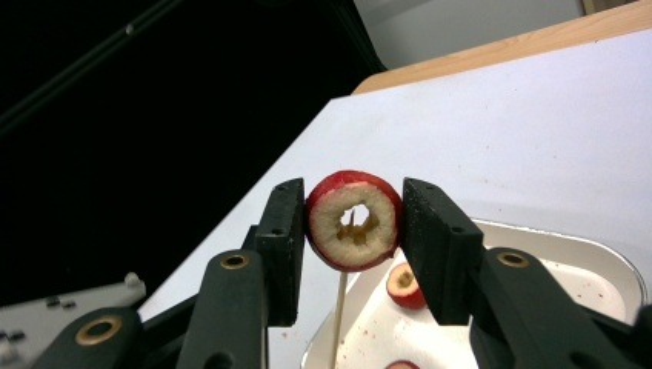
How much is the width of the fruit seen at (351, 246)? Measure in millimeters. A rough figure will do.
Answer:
23 millimetres
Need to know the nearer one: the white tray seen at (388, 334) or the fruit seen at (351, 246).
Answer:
the fruit
